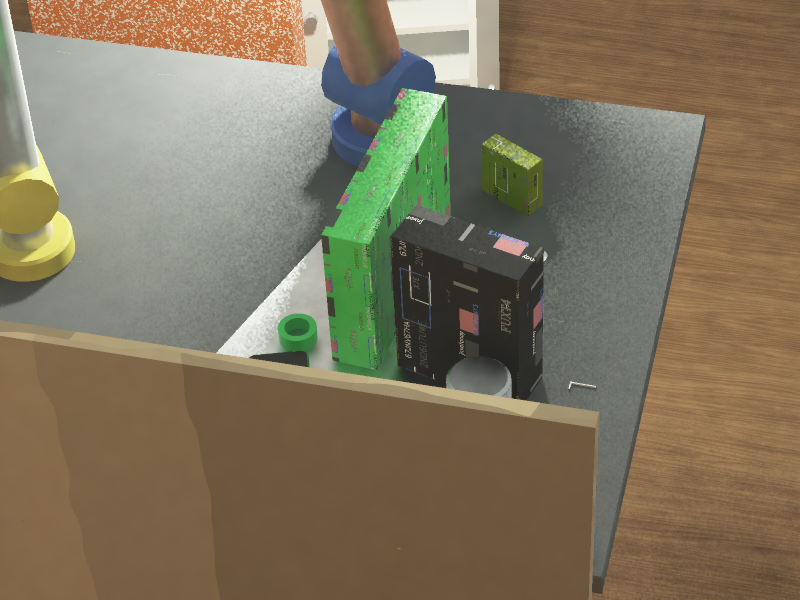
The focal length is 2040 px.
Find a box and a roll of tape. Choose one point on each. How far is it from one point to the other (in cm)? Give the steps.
Box: pixel (375, 216), depth ≈ 236.6 cm
Roll of tape: pixel (294, 324), depth ≈ 252.8 cm
Gap across the image ≈ 16.3 cm
Depth gap = 252.8 − 236.6 = 16.2 cm
Total distance = √(gap across the image² + depth gap²) = √(16.3² + 16.2²) = 23.0 cm
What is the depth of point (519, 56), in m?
4.448
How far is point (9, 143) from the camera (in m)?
2.486
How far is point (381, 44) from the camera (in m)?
2.620
